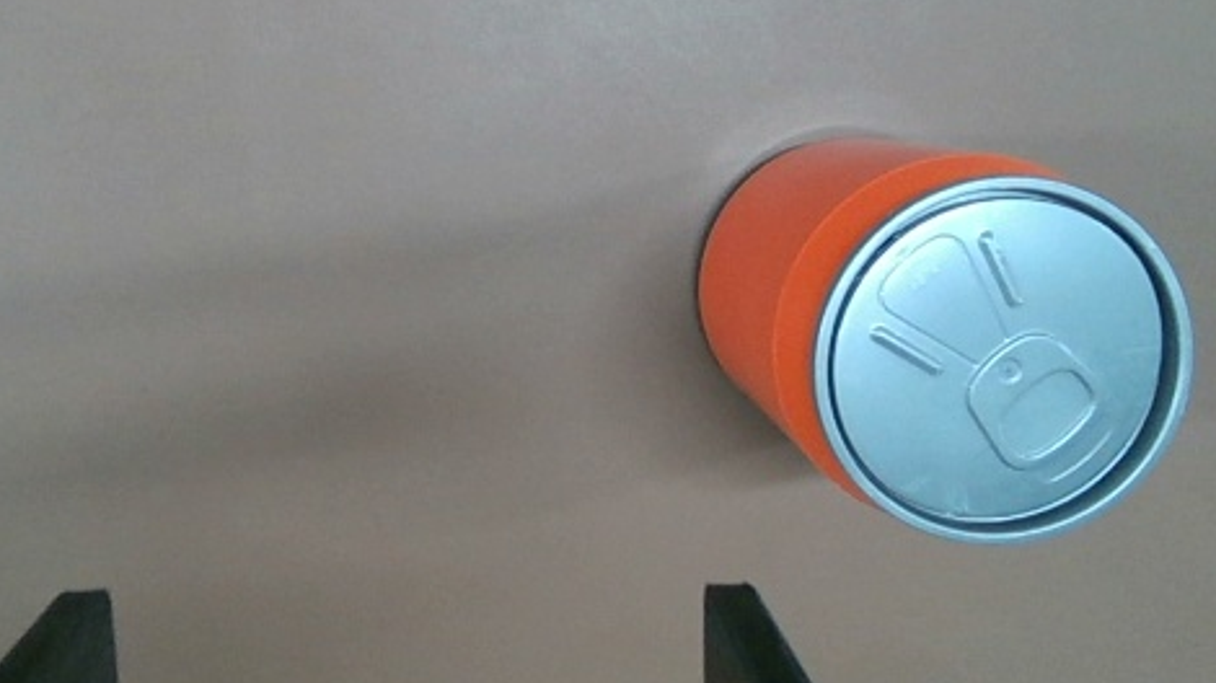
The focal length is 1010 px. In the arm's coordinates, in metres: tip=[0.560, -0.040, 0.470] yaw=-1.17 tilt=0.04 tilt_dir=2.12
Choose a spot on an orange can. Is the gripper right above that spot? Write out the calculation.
Orange can: at (953, 350)
Where the gripper would land: (481, 240)
Gap right in the image ≈ 0.210 m
Gap up in the image ≈ -0.025 m
Image right, in the arm's axes = (cos(yaw), sin(yaw)) = (cos(-1.17), sin(-1.17)) = (0.390, -0.921)
Image up, in the arm's axes = (-sin(yaw), cos(yaw)) = (0.921, 0.390)
Move = gap right × image right + gap up × image up = 0.210 × (0.390, -0.921) + (-0.025) × (0.921, 0.390) = (0.059, -0.203) m
Goal = tip + move = (0.560, -0.040) + (0.059, -0.203) = (0.619, -0.243) m
Length of the move = √(0.059² + (-0.203)²) = 0.211 m
Lined up (within 0.02 m)? 0.211 ≥ 0.02, so no
